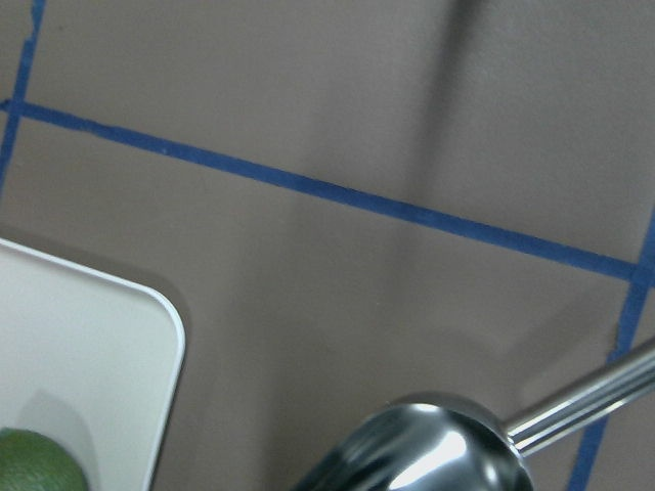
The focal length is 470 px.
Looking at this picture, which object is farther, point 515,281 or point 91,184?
point 91,184

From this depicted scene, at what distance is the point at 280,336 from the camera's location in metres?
0.290

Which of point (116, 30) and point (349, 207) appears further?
point (116, 30)

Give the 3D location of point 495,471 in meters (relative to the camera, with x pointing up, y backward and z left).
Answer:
(-0.112, -0.234, -0.083)

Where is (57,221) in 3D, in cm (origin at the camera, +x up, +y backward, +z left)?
(1.5, -31.4, 18.0)

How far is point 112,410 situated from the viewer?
30.6 cm

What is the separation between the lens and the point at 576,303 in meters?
0.261

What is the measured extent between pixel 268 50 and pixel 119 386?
23.2 cm

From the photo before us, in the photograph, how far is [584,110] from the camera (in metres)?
0.258

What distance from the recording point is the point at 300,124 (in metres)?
0.285

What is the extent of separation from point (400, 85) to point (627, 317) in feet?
0.590

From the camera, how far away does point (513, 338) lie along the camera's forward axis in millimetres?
267

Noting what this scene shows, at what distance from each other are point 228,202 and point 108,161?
0.086m

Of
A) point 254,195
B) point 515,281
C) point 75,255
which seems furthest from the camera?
point 75,255

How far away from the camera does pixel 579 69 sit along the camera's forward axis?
0.258 metres

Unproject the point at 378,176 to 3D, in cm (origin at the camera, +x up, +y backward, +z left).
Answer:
(4.0, -27.8, -2.9)

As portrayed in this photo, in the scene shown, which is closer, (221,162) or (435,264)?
(435,264)

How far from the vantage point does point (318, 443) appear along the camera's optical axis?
0.288 meters

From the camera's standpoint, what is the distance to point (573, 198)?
0.853 feet

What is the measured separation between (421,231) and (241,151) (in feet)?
0.393

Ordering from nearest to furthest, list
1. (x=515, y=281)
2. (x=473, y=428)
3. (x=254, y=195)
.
(x=473, y=428)
(x=515, y=281)
(x=254, y=195)

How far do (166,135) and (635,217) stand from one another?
0.278m

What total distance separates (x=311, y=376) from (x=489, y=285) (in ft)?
0.387
